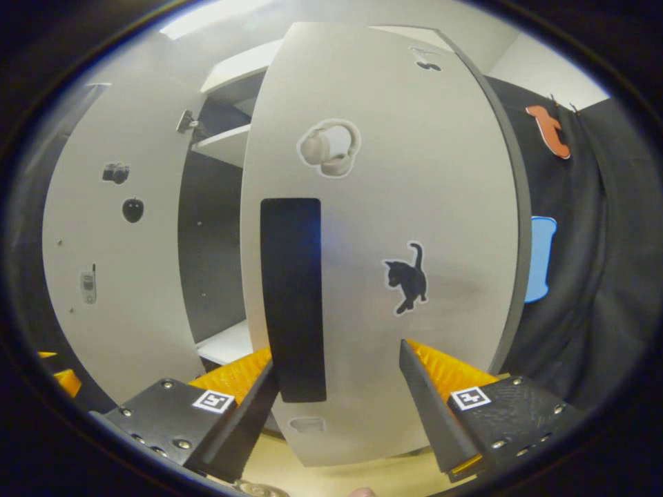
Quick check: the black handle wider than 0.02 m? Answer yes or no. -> yes
